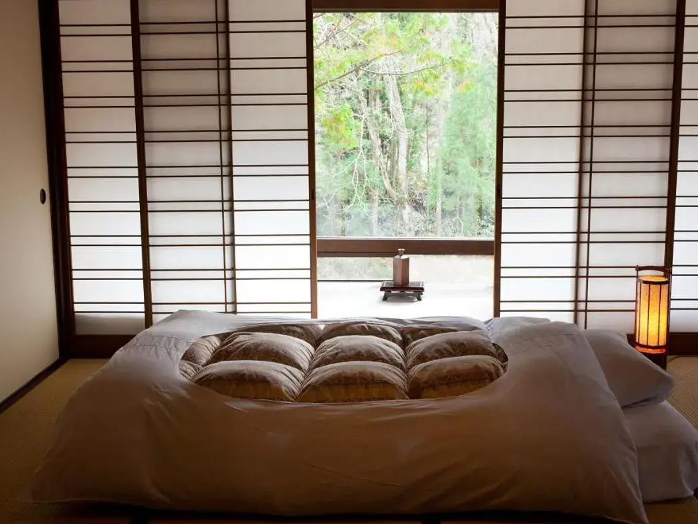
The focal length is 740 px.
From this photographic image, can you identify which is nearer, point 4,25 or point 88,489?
point 88,489

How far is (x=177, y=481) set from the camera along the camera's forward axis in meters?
2.51

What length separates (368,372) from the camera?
108 inches

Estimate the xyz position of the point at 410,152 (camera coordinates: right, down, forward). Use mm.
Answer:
(770, -1370, 9252)

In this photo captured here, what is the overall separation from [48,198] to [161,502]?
105 inches

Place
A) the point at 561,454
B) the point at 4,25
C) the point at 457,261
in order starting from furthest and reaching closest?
the point at 457,261 > the point at 4,25 > the point at 561,454

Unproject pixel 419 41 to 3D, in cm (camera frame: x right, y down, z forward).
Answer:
(84, -263, 882)

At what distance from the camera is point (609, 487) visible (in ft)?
7.94

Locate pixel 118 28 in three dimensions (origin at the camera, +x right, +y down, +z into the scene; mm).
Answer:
(-1429, -1443, 4587)

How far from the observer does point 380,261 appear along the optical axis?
384 inches

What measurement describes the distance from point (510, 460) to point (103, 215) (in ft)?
10.6

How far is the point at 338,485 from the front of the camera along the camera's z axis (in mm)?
2460

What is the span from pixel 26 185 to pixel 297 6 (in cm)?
193

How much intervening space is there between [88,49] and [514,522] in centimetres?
372

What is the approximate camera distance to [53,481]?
257 centimetres

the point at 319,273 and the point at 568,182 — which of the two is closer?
the point at 568,182

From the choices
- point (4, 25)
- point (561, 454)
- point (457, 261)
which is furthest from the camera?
point (457, 261)

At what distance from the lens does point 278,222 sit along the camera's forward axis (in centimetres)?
473

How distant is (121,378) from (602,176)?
3.24 meters

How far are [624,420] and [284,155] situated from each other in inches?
110

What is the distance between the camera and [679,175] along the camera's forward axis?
4.60 m

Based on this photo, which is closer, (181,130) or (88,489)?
(88,489)

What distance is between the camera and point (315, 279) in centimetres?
473
